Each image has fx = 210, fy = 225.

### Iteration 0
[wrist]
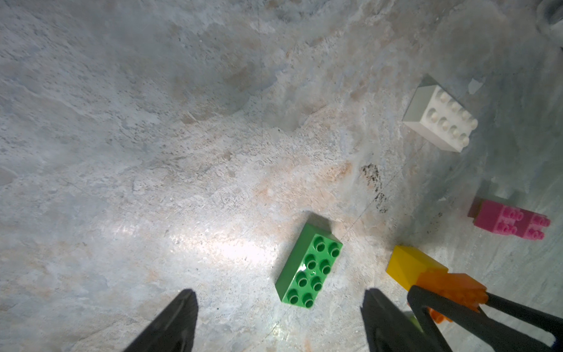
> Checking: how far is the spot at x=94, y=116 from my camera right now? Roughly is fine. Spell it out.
one hundred twenty-eight millimetres
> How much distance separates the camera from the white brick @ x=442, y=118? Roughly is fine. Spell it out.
one hundred eighty-seven millimetres
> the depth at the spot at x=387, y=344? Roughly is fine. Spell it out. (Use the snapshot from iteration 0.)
seventy-five millimetres

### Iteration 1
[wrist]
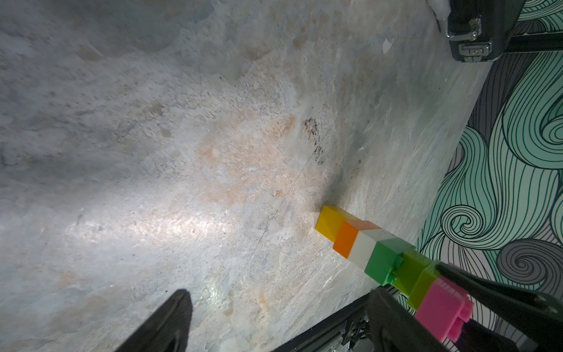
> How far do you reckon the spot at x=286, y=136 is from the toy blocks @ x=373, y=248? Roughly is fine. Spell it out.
one hundred thirty-one millimetres
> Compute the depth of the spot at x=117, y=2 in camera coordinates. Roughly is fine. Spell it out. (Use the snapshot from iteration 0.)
one hundred twenty millimetres
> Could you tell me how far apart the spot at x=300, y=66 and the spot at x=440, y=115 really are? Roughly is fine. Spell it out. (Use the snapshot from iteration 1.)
four hundred sixteen millimetres
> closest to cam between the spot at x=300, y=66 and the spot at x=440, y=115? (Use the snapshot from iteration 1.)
the spot at x=300, y=66
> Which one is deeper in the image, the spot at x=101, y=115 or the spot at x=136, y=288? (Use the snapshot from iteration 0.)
the spot at x=136, y=288
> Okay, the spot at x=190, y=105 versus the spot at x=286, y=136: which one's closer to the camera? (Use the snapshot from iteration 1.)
the spot at x=190, y=105
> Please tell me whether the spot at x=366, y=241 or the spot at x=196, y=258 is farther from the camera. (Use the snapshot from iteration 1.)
the spot at x=366, y=241
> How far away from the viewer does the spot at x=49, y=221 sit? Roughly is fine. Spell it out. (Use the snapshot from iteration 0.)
one hundred thirty-three millimetres
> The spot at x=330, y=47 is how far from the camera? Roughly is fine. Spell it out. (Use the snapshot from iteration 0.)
one hundred sixty-three millimetres
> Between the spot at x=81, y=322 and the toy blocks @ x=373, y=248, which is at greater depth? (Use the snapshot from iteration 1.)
the toy blocks @ x=373, y=248
